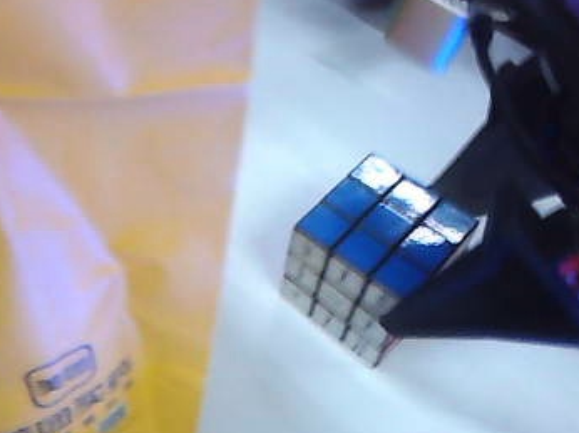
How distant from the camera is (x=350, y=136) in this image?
1.404 feet

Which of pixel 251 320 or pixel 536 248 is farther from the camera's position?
pixel 251 320

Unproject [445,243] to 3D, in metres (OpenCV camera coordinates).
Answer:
(0.064, 0.011, 0.316)

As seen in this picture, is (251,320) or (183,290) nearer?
(183,290)

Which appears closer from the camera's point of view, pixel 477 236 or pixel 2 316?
pixel 2 316

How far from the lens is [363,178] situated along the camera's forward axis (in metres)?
0.333

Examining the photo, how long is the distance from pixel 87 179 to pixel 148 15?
40mm

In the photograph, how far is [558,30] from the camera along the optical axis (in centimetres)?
26.3

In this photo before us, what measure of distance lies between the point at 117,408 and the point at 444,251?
151mm

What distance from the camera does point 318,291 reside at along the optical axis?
13.28 inches

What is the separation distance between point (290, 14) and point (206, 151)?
35.2 cm

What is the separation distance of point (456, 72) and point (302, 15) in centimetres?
10.0

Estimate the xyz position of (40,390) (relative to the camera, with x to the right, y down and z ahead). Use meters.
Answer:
(-0.066, 0.046, 0.195)

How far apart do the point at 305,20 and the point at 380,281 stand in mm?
232

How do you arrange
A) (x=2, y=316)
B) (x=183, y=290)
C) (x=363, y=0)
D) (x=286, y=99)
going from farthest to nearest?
(x=363, y=0), (x=286, y=99), (x=183, y=290), (x=2, y=316)

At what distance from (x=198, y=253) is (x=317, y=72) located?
0.293 meters

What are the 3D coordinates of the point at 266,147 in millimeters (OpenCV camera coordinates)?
(-12, -37, 415)

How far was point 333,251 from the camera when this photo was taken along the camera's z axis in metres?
0.311

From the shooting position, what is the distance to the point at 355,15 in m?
0.490

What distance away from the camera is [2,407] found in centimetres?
19.2

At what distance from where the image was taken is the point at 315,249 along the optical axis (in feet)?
1.045

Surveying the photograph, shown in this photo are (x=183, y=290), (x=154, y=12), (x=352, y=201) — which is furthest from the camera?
(x=352, y=201)

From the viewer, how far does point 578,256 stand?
237 mm
